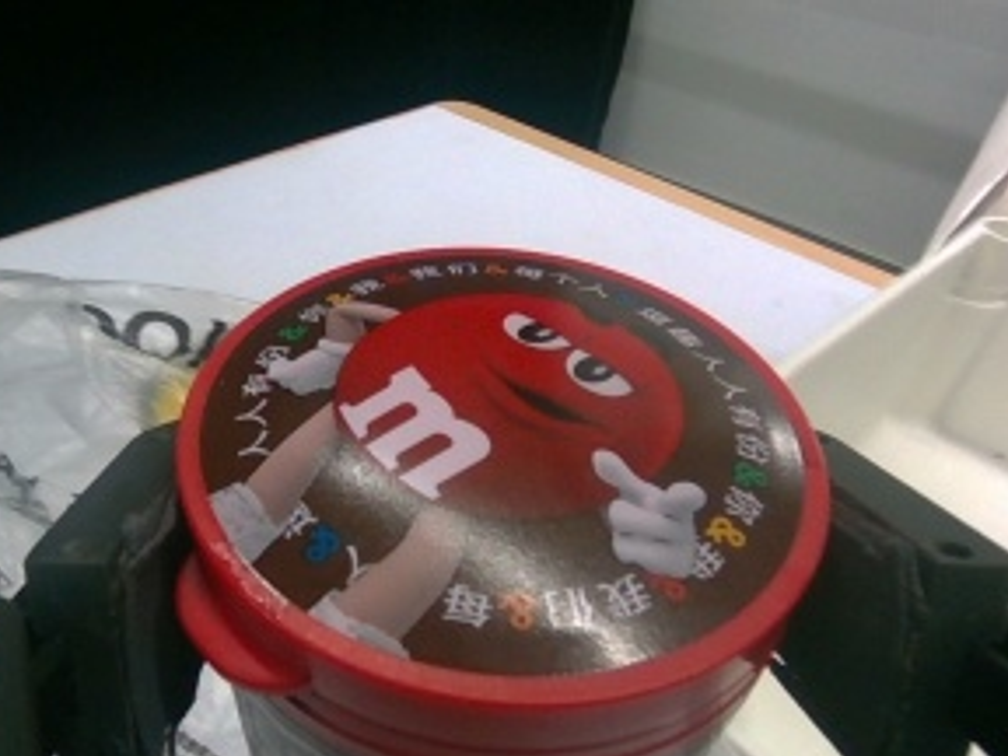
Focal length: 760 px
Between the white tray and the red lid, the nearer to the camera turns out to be the red lid.
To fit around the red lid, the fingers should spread 5.3 cm.
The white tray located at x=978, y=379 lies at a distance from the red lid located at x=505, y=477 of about 30.8 cm.
